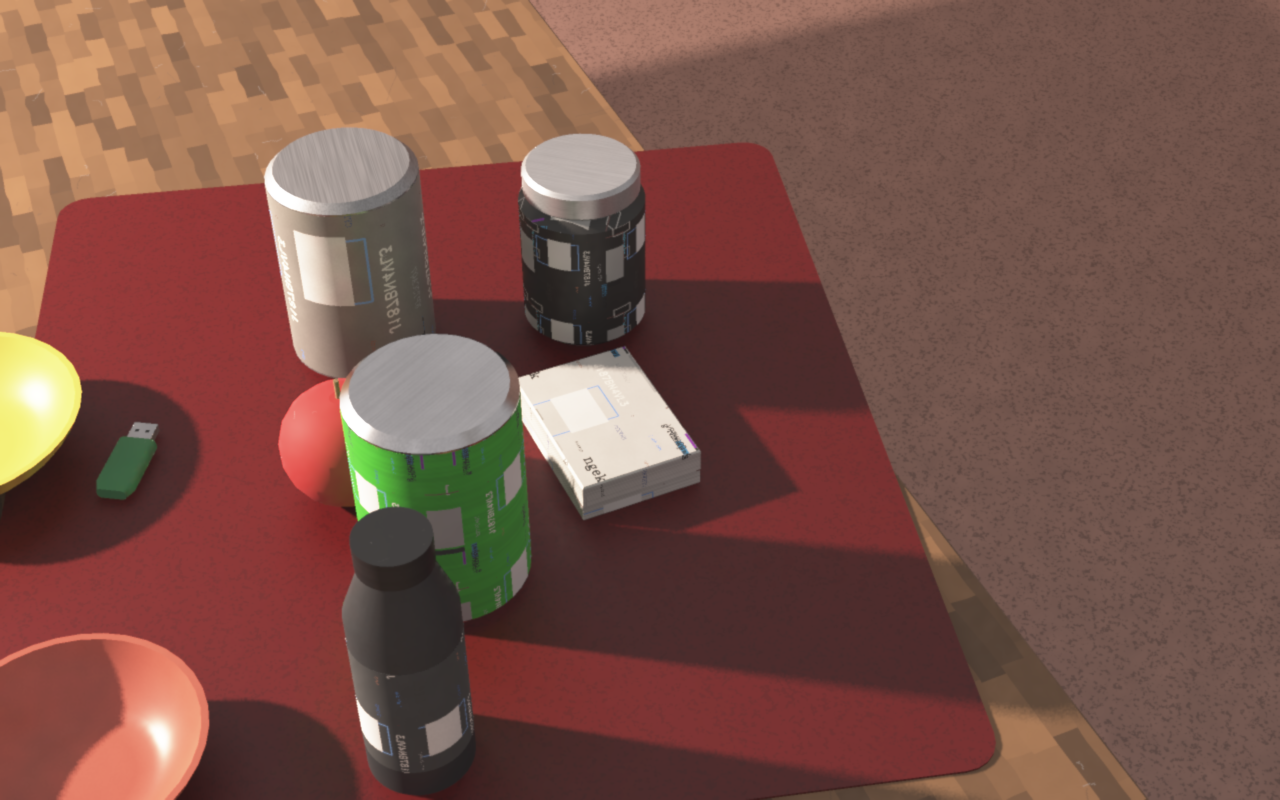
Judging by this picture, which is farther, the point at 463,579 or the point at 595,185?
the point at 595,185

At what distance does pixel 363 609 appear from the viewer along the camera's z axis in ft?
2.00

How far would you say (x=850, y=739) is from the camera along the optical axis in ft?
2.26

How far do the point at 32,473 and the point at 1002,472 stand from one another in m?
1.34

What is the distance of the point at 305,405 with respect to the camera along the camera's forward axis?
30.10 inches

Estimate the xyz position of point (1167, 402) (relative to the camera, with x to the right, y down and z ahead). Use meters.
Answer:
(0.634, 0.003, 2.017)

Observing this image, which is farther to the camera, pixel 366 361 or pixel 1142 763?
pixel 1142 763

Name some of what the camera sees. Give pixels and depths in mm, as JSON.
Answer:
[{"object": "jar", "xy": [582, 239], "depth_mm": 827}, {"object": "can", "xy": [446, 456], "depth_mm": 665}]

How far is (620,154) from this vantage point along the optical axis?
842 mm

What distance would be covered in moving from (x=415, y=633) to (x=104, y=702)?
0.553ft

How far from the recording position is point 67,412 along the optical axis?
2.662 ft

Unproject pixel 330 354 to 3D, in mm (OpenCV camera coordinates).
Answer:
(-156, -23, 844)

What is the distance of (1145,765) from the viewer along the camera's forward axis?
5.313 feet

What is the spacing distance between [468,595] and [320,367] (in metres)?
0.19

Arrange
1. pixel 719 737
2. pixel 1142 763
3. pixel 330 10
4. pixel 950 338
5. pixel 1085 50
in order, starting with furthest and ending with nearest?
pixel 1085 50 → pixel 950 338 → pixel 1142 763 → pixel 330 10 → pixel 719 737

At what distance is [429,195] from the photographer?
98.4 cm

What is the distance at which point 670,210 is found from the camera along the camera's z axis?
0.97 m

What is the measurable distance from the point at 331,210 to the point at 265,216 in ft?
0.65
